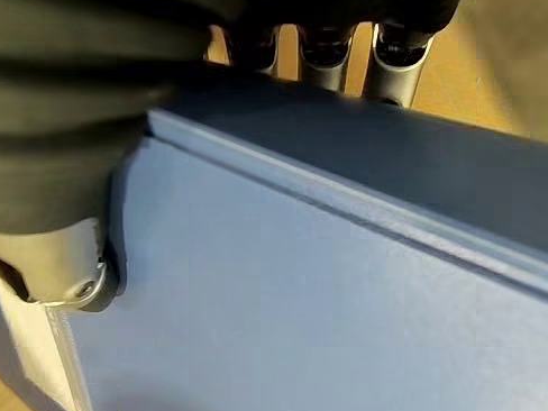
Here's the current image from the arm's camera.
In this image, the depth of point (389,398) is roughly 7 cm.
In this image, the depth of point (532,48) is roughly 51 cm.
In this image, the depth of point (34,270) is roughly 7 cm.
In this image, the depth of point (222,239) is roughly 7 cm.
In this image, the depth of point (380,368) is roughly 6 cm.
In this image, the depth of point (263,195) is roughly 6 cm.
